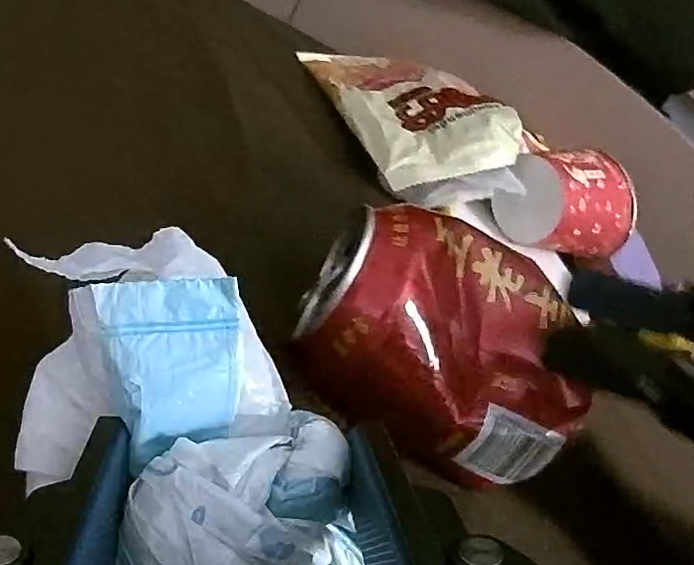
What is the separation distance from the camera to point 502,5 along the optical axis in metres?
0.407

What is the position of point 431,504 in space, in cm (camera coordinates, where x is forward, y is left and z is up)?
(9.6, -1.5, -3.6)

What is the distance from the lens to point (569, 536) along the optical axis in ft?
0.742

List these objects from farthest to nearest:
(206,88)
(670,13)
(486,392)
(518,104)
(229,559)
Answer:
(518,104)
(670,13)
(206,88)
(486,392)
(229,559)

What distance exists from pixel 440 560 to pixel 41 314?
14.1 centimetres

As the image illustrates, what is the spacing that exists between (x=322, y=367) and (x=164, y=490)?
0.094 m

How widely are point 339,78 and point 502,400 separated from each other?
26.2 centimetres

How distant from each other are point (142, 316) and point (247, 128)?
0.208 meters

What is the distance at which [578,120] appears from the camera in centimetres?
45.7

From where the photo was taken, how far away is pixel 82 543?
76 mm

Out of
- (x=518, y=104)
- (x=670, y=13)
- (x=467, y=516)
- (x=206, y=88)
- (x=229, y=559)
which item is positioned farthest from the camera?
(x=518, y=104)

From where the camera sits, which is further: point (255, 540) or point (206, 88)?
point (206, 88)

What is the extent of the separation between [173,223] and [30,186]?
5.7cm

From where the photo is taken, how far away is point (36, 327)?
164 millimetres

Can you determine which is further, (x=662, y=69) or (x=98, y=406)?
(x=662, y=69)

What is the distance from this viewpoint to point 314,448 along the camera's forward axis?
11.8cm

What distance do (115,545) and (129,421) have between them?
0.082ft

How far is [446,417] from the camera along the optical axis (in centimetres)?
17.9

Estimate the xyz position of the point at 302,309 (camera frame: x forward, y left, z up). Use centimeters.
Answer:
(21.9, 1.6, -1.0)

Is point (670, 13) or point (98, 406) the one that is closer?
point (98, 406)

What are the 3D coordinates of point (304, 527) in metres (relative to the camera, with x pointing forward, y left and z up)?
(0.112, 0.007, -0.047)

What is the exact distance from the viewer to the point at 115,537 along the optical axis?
0.098 meters

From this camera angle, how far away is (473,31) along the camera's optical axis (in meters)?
0.432
